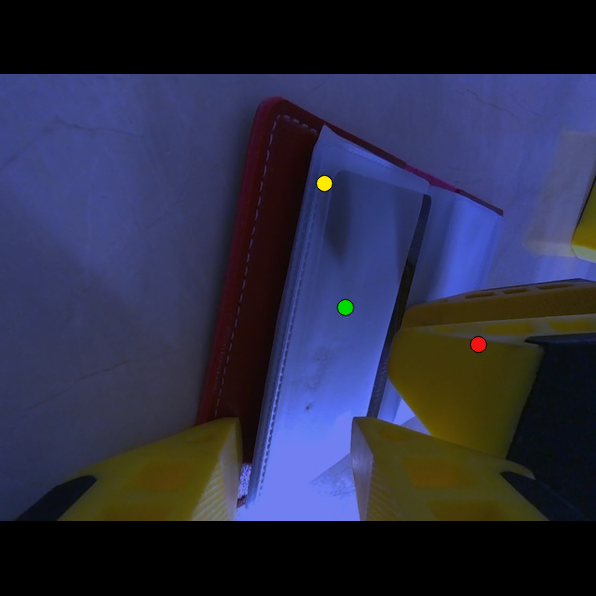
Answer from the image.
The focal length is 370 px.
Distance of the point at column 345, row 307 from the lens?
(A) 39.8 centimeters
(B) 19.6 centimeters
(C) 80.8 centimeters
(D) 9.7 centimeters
(D)
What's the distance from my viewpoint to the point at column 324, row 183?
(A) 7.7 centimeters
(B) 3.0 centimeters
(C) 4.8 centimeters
(A)
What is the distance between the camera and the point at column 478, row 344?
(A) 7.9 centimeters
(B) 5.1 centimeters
(A)
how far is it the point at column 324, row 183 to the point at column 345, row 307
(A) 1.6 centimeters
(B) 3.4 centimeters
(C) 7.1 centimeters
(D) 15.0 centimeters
(B)
